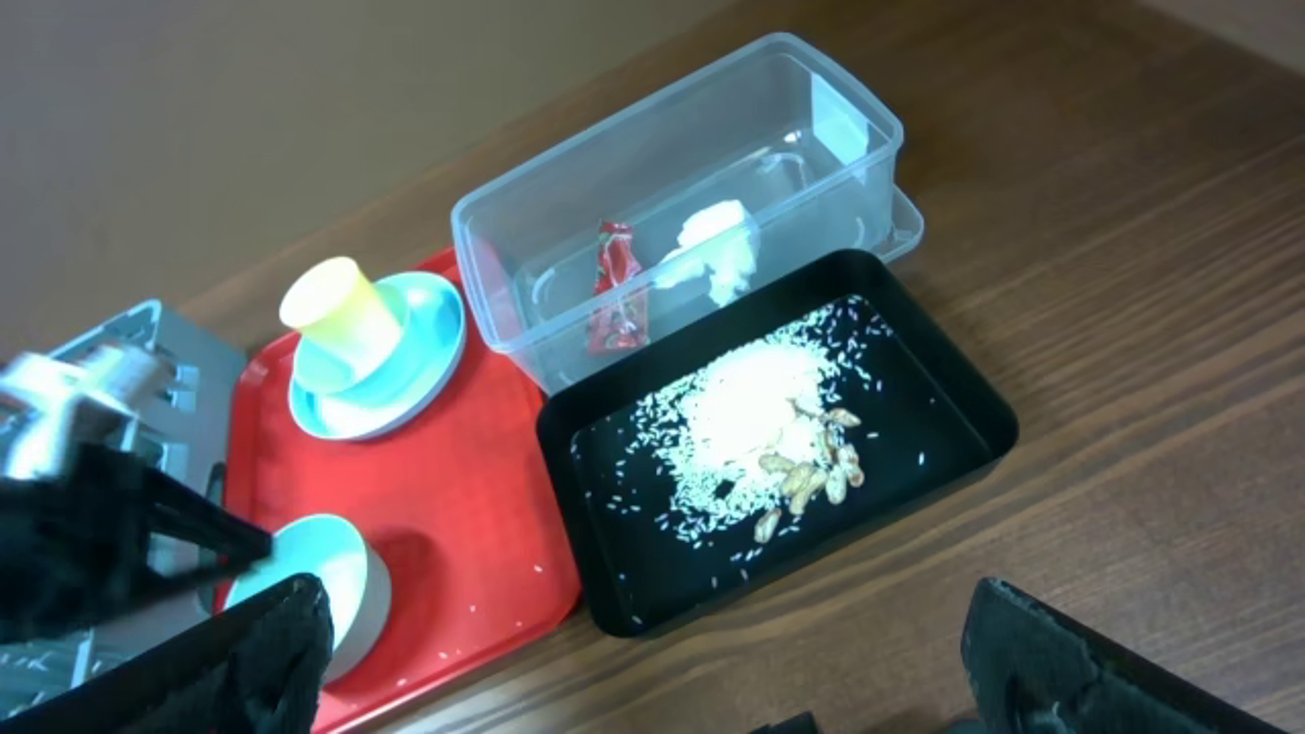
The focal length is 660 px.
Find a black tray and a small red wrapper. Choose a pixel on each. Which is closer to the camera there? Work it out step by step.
Black tray: pixel (934, 435), depth ≈ 41.2 cm
Small red wrapper: pixel (618, 323), depth ≈ 45.9 cm
Compare the depths: 41.2 < 45.9
Closer: black tray
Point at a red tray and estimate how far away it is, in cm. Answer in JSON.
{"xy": [441, 490], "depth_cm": 51.2}
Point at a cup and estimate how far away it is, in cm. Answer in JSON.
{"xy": [337, 312], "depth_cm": 53.9}
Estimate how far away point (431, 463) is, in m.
0.53
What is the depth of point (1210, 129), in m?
0.47
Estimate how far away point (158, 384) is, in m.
0.35
